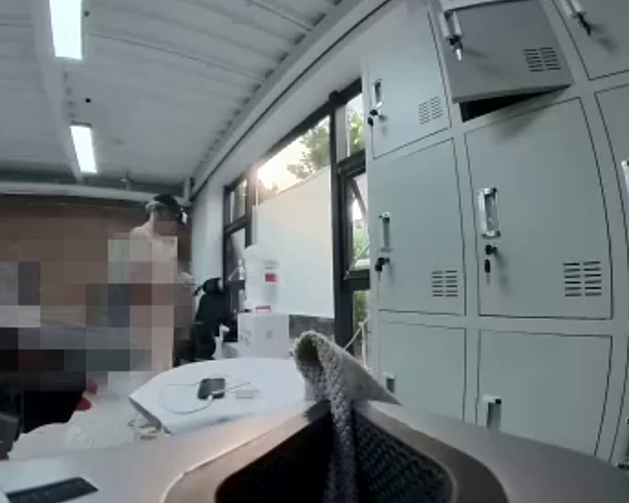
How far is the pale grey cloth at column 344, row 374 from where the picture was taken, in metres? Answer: approximately 0.103 m
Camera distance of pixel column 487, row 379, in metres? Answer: approximately 0.489 m
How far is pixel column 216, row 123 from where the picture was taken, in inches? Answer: approximately 125.5 in
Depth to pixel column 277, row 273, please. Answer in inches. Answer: approximately 80.6 in
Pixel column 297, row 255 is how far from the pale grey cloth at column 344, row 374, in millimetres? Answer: approximately 2630 mm
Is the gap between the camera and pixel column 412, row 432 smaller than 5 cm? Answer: no
